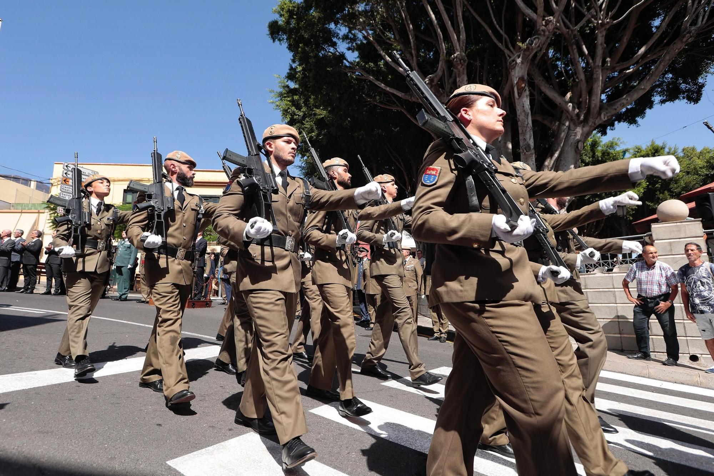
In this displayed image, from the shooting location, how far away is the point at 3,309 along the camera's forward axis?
9430 millimetres

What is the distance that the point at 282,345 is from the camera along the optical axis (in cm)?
300

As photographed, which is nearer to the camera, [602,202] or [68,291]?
[602,202]

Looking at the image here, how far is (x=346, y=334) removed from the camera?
4129mm

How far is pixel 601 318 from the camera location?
880 cm

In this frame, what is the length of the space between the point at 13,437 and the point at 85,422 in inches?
17.0

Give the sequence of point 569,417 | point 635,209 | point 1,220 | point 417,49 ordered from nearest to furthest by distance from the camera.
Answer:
1. point 569,417
2. point 417,49
3. point 635,209
4. point 1,220

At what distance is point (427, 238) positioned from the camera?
212 cm

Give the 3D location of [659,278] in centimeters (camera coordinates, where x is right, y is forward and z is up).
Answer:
(477, 744, -64)

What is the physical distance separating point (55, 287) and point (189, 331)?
10.2 m

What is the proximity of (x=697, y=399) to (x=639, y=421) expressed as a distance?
69.8 inches

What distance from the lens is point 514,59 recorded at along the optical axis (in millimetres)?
10734

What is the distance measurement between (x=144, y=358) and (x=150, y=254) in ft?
5.40

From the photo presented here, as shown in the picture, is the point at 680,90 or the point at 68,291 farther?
the point at 680,90

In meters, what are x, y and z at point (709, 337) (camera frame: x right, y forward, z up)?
(4.82, 6.45, -1.36)

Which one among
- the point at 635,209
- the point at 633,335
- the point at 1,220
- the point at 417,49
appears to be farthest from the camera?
the point at 1,220

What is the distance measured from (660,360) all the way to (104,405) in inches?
316

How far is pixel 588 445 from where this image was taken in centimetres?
251

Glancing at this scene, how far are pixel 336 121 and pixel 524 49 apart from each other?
23.7ft

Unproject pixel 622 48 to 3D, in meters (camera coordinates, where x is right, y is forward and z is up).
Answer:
(6.62, 11.77, 4.73)

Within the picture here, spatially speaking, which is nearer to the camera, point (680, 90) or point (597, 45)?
point (597, 45)

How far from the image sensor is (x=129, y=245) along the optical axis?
579 inches

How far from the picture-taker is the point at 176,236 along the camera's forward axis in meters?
4.52
